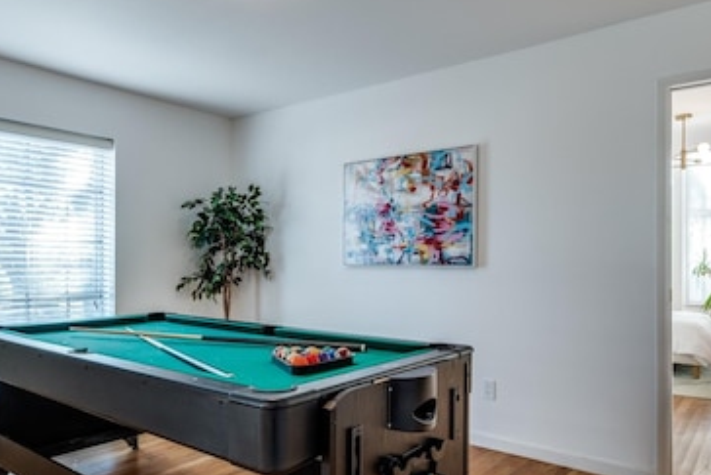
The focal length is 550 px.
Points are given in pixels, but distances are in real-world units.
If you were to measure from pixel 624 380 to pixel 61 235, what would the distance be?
362 centimetres

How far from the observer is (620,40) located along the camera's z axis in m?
3.12

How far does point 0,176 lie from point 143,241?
43.7 inches

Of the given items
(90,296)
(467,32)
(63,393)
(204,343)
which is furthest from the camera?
(90,296)

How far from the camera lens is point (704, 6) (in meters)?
2.91

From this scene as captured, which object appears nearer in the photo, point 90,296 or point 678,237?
point 90,296

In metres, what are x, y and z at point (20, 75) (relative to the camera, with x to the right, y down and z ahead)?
(-2.21, -1.06, 3.45)

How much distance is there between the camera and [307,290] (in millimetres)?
4388

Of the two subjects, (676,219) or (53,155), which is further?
(676,219)

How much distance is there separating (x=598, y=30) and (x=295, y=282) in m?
2.69

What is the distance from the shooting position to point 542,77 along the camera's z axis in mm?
3367

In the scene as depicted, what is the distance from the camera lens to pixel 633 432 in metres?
2.96

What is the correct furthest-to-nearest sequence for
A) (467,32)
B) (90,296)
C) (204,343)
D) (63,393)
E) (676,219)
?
(676,219) → (90,296) → (467,32) → (204,343) → (63,393)

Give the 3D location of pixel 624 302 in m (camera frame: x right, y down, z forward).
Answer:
(1.41, 0.35, 3.03)

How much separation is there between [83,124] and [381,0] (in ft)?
7.70

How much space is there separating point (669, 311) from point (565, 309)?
50 centimetres

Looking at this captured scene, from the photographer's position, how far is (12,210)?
3392 mm

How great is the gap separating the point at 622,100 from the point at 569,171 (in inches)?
17.2

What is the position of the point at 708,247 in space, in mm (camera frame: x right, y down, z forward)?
(4932, 164, 8208)

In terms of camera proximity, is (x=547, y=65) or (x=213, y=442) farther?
(x=547, y=65)

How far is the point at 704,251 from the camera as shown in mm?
8208

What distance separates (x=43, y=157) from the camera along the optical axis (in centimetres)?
358

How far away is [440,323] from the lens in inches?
144
